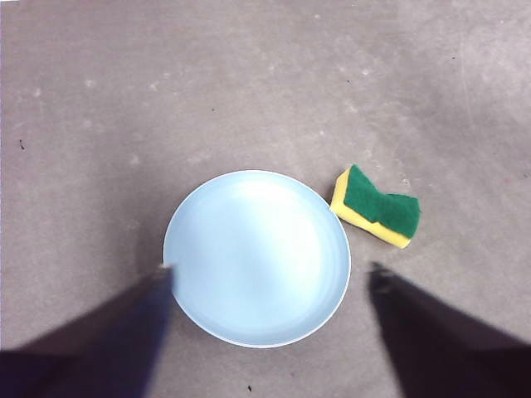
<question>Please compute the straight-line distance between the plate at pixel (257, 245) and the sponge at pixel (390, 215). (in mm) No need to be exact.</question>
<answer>about 155 mm</answer>
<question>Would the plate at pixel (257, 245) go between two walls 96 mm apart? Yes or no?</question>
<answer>no</answer>
